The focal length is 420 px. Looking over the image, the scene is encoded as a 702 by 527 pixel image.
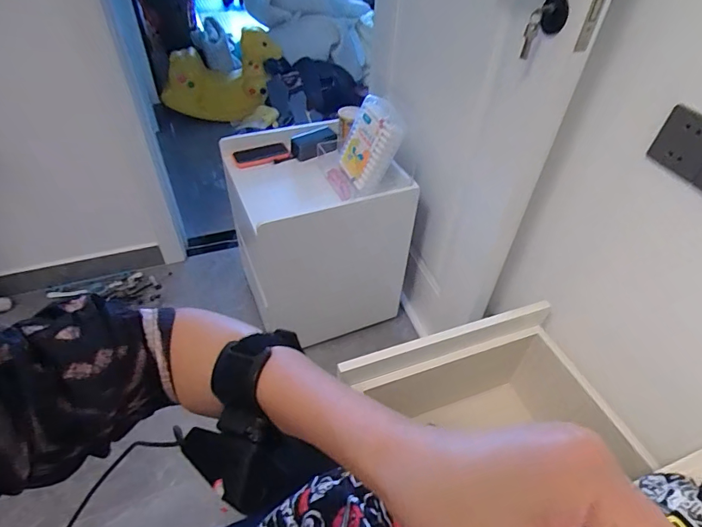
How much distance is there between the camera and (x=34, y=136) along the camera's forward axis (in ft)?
3.876

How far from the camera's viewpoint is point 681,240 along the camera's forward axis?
0.726 m

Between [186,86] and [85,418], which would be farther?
[186,86]

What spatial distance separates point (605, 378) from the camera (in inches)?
33.27

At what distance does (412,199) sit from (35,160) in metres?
1.086

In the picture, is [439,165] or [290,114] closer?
[439,165]

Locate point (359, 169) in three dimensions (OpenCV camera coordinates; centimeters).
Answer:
(2.2, -23.1, 102.3)

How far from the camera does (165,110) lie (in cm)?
213.9

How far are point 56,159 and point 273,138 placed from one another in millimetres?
660

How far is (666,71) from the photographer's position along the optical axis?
0.632 metres

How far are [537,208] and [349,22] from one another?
2086mm

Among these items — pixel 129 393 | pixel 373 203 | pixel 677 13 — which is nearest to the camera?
pixel 129 393

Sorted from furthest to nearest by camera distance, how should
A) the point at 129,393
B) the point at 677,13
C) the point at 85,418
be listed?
the point at 677,13, the point at 129,393, the point at 85,418

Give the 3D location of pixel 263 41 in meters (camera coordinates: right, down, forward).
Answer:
(-0.420, -1.059, 1.996)

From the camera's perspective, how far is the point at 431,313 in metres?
1.249

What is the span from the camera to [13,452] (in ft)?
0.691

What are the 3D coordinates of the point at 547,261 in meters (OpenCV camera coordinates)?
(0.429, -0.004, 0.913)

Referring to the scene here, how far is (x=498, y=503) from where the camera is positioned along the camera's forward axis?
0.144 m

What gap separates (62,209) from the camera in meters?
1.319

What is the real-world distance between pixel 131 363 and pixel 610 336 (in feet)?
2.908

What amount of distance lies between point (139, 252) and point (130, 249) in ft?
0.098

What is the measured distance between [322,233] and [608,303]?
0.732 m

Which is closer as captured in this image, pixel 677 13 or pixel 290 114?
pixel 677 13
